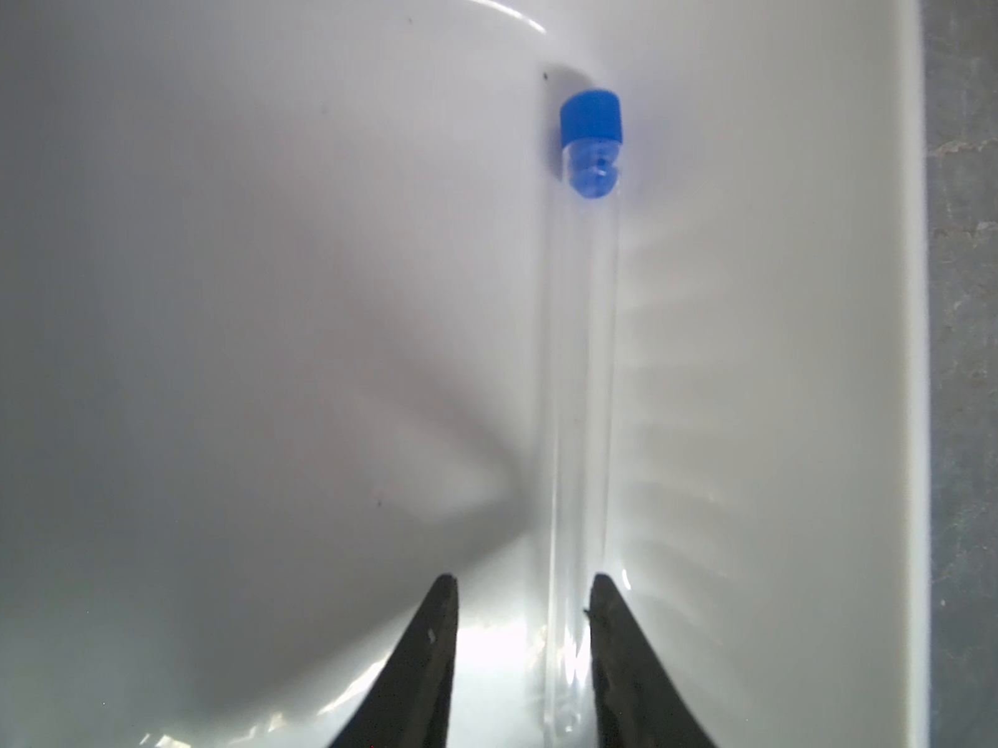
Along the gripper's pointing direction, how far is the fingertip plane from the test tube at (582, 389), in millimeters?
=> 38 mm or so.
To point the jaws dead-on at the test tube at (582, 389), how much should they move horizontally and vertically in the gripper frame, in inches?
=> Move 0.7 in to the right and 1.2 in up.
